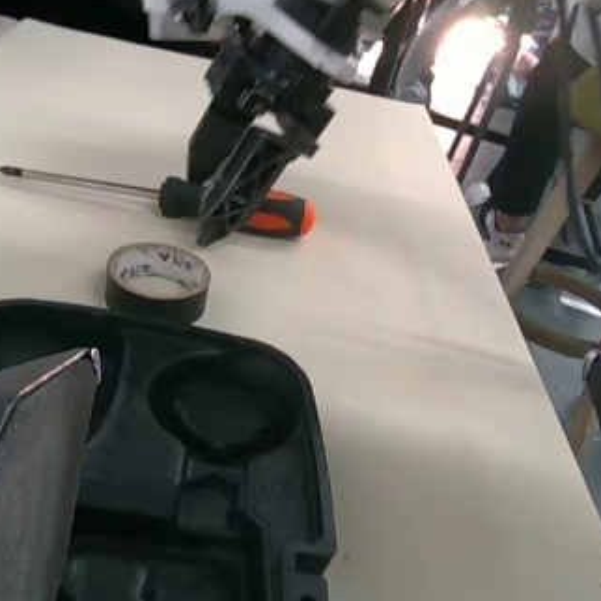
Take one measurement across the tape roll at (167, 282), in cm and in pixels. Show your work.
Physical size ≈ 4.7 cm
Edges: (104, 273), (207, 289)
Size in pixels = sqrt((207 - 104)^2 + (289 - 273)^2) = 104 px
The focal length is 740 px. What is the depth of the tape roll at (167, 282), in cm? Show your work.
Distance from the camera = focal length * physical size / size in pixels = 740 * 4.7 / 104 = 33.4 cm
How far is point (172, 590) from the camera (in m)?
0.220
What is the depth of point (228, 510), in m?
0.245
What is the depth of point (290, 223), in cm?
43.5
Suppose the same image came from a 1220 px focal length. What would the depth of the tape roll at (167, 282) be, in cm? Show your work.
Distance from the camera = focal length * physical size / size in pixels = 1220 * 4.7 / 104 = 55.1 cm
